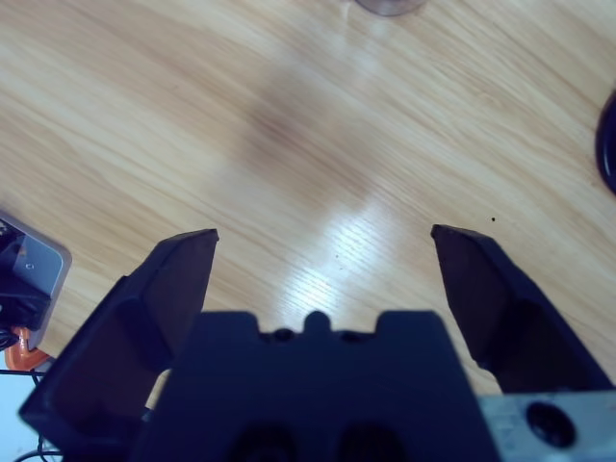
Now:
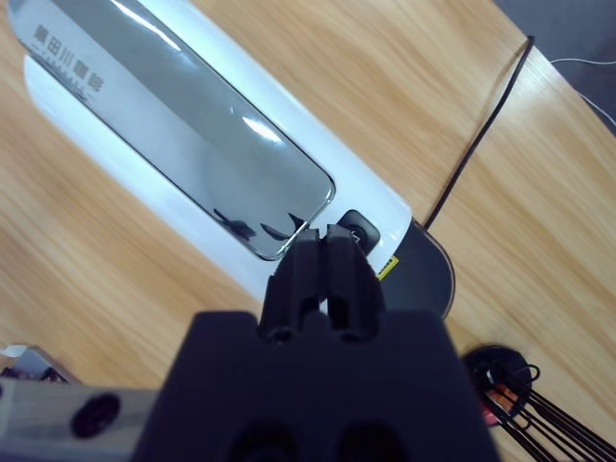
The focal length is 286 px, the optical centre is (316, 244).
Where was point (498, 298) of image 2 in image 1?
out of view
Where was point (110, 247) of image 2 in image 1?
[27, 14]
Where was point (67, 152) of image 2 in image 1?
out of view
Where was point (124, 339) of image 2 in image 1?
[77, 154]
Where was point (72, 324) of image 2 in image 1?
[5, 148]
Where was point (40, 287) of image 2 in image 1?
out of view
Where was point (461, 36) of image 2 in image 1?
out of view
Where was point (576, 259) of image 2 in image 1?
out of view
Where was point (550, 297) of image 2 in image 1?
out of view
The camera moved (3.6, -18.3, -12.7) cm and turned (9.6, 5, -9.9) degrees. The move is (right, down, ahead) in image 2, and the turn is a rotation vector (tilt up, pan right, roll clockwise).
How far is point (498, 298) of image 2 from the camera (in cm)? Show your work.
Match in image 1: out of view, so can't triangulate
Depth ≈ 36.8 cm
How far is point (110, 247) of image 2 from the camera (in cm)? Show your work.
Match in image 1: (27, 14)
Lens distortion: too large to triangulate
Depth ≈ 33.7 cm
